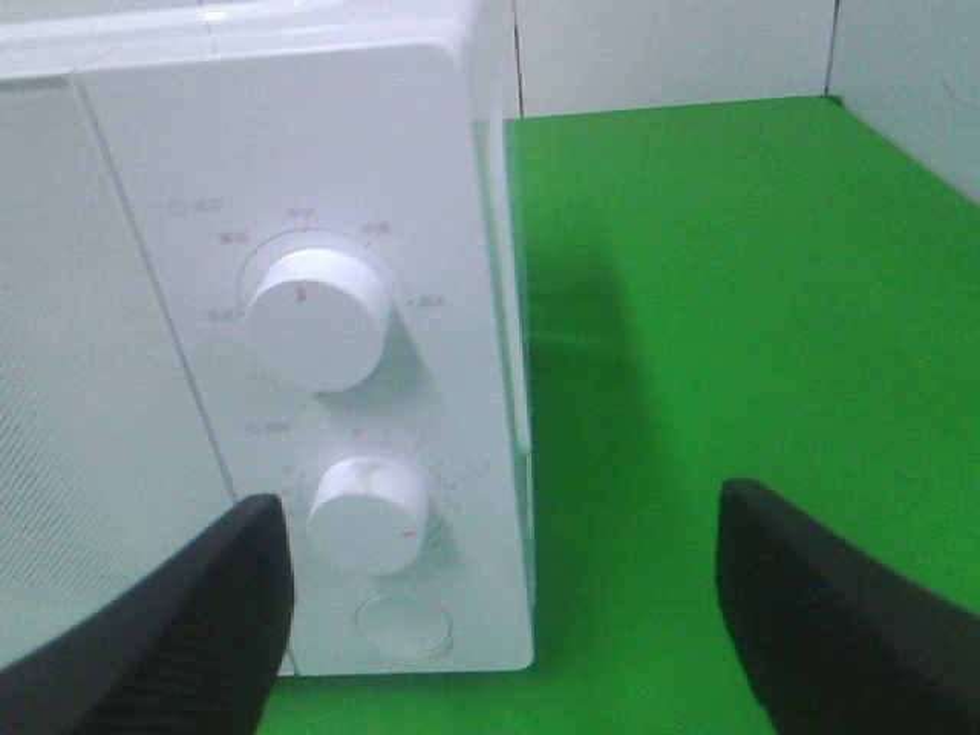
Question: Would moving the gripper to the right take it toward the round white button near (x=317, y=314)? (yes/no)
Answer: No.

Question: Is the microwave near (x=261, y=274) at a distance of more than 0.046 m from the gripper's fingertips, in a straight line? (yes/no)
Answer: Yes.

